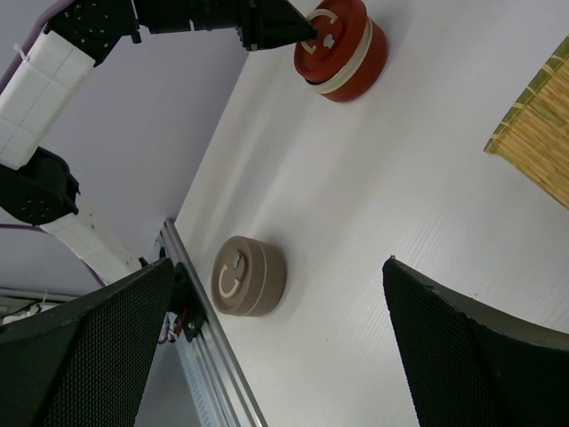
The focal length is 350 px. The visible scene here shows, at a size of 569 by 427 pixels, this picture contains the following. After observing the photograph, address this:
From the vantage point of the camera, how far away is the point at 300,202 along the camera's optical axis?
1.721 ft

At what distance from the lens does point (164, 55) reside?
791 millimetres

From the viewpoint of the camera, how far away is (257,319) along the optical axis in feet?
1.767

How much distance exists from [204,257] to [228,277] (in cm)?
23.7

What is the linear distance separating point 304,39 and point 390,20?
0.128 meters

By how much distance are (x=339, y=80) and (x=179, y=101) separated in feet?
1.732

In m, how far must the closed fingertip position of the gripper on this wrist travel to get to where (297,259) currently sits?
0.354

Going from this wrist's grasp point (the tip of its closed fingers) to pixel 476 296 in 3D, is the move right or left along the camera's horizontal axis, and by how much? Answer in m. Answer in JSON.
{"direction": "right", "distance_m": 0.172}

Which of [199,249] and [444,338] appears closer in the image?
[444,338]

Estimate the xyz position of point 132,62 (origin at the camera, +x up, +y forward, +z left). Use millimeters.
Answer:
(342, 768, 337)

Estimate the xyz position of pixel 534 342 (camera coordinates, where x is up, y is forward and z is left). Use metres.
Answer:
(-0.024, 0.067, -0.049)

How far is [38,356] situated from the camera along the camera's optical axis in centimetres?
6.8

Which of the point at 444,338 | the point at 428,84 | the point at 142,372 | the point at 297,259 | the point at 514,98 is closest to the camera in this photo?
the point at 444,338

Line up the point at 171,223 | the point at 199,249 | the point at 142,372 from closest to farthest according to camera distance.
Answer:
the point at 142,372
the point at 199,249
the point at 171,223

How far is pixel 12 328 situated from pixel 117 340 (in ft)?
0.091

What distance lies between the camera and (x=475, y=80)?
1.157ft

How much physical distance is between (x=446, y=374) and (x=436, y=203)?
0.290 meters

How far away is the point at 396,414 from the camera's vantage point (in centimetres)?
33.2

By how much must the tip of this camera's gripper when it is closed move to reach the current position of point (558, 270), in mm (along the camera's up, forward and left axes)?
(-21, 112, -212)

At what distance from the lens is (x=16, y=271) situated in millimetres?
864

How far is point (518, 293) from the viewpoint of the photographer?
0.912 feet

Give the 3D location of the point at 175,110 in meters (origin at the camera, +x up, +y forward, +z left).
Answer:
(0.260, 0.854, 0.268)

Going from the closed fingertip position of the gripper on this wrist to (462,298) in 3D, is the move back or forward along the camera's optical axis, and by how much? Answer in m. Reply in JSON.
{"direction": "back", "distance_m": 0.049}

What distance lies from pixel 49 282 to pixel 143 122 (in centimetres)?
49.8

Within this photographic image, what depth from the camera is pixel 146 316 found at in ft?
0.389

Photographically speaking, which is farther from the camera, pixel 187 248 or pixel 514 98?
pixel 187 248

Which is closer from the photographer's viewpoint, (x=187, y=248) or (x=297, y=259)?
(x=297, y=259)
